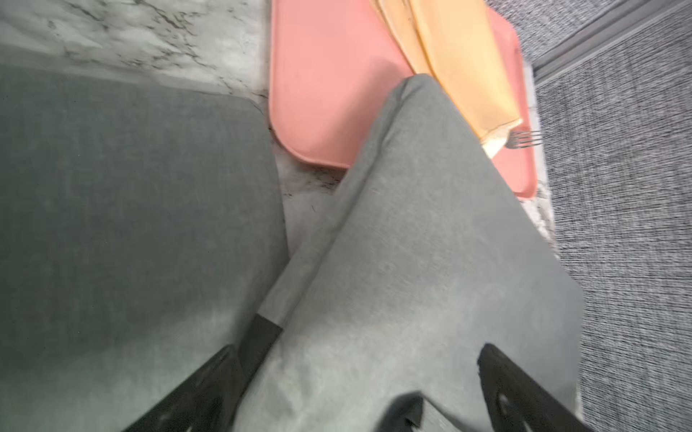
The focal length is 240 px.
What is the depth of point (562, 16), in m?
0.390
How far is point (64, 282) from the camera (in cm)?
10.3
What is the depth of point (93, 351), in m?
0.105
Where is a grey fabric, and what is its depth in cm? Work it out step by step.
Pixel: (426, 272)
Edge pixels: (407, 80), (407, 392)
Size in the image = 392 - 80 = 312 px
Real size ≈ 20.1 cm
Depth = focal length * real size / size in the image = 240 * 20.1 / 312 = 15.5 cm
